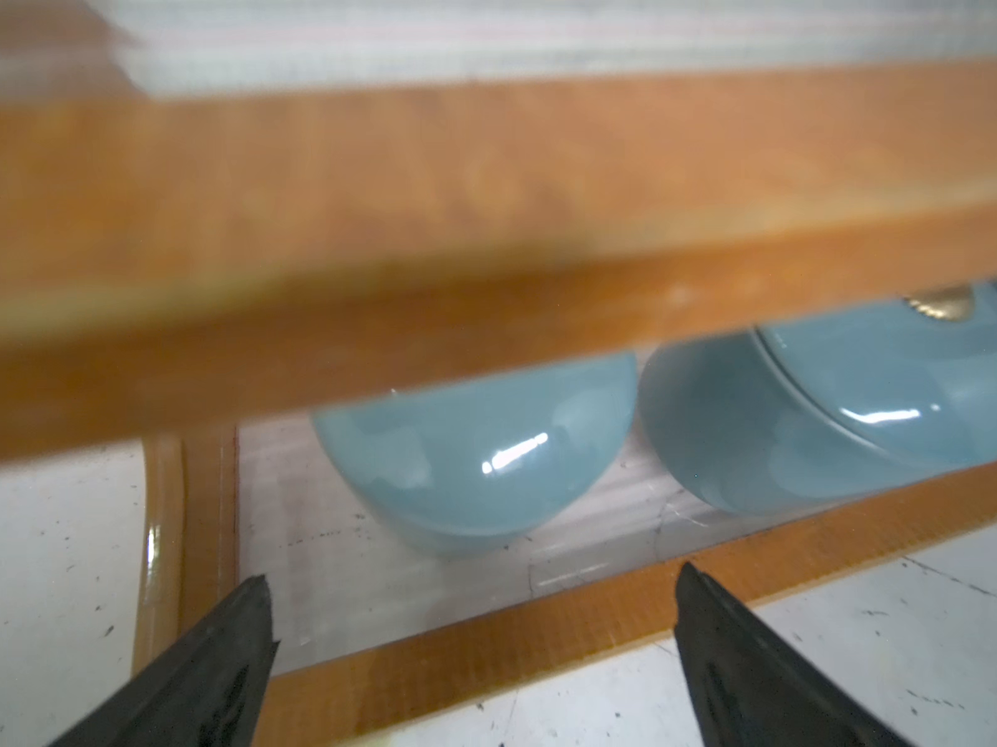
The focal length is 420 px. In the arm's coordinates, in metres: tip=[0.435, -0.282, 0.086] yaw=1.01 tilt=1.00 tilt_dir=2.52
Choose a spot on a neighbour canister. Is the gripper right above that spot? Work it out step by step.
Neighbour canister: at (825, 421)
Where the gripper would land: (460, 609)
Gap right in the picture: about 0.081 m
Gap up in the picture: about 0.034 m
Picture right, in the arm's axes = (cos(yaw), sin(yaw)) = (cos(1.01), sin(1.01)) = (0.532, 0.847)
Picture up, in the arm's axes = (-sin(yaw), cos(yaw)) = (-0.847, 0.532)
Move = gap right * picture right + gap up * picture up = 0.081 * (0.532, 0.847) + 0.034 * (-0.847, 0.532) = (0.014, 0.087) m
Target = tip + move = (0.435, -0.282) + (0.014, 0.087) = (0.449, -0.195) m
Distance to move = sqrt(0.014^2 + 0.087^2) = 0.088 m
Lined up (within 0.02 m)? 0.088 >= 0.02, so no
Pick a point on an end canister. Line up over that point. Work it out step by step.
End canister: at (471, 465)
Where the gripper would land: (460, 609)
Gap right in the picture: about -0.004 m
Gap up in the picture: about 0.020 m
Picture right, in the arm's axes = (cos(yaw), sin(yaw)) = (cos(1.01), sin(1.01)) = (0.532, 0.847)
Picture up, in the arm's axes = (-sin(yaw), cos(yaw)) = (-0.847, 0.532)
Move = gap right * picture right + gap up * picture up = -0.004 * (0.532, 0.847) + 0.020 * (-0.847, 0.532) = (-0.019, 0.007) m
Target = tip + move = (0.435, -0.282) + (-0.019, 0.007) = (0.416, -0.275) m
Distance to move = sqrt((-0.019)^2 + 0.007^2) = 0.02025 m
Already lined up (within 0.02 m)? 0.02025 >= 0.02, so no
